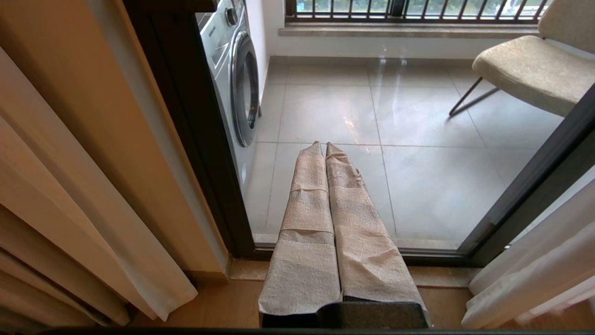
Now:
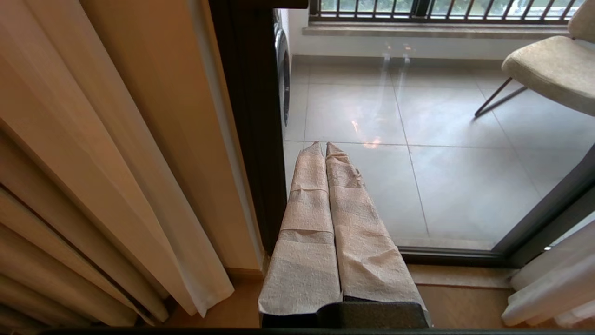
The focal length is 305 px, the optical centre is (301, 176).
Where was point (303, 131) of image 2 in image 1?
[277, 133]
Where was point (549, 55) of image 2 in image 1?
[517, 54]
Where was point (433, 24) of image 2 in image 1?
[409, 24]
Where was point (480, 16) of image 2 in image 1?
[455, 16]
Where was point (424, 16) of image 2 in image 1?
[399, 16]
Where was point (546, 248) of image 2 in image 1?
[506, 247]
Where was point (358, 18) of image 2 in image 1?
[334, 19]
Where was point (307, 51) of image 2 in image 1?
[284, 52]
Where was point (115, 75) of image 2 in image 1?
[20, 79]
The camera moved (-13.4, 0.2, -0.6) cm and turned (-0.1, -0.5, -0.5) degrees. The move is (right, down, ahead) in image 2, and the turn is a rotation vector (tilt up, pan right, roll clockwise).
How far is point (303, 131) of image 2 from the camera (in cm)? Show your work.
Same point in image 1: (277, 133)
Lens distortion: small
Corrected for the turn = (277, 133) rotated by (0.1, 0.5, 0.5) degrees = (280, 132)
Disparity in x = 280 - 303 = -23 px
Pixels from centre = 280 - 301 = -21 px
Depth = (focal length · move right - pixels from centre · move ahead) / disparity = (305 · (-13.4) - (-21) · (-0.6)) / (-23) = (-4087 - 12.6) / (-23) = -4099.6 / (-23) = 178.2 cm
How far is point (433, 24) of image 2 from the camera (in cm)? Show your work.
Same point in image 1: (409, 24)
Lens distortion: small
Corrected for the turn = (409, 24) rotated by (0.1, 0.5, 0.5) degrees = (413, 24)
Disparity in x = 413 - 433 = -20 px
Pixels from centre = 413 - 301 = 112 px
Depth = (focal length · move right - pixels from centre · move ahead) / disparity = (305 · (-13.4) - 112 · (-0.6)) / (-20) = (-4087 - (-67.2)) / (-20) = -4019.8 / (-20) = 201.0 cm
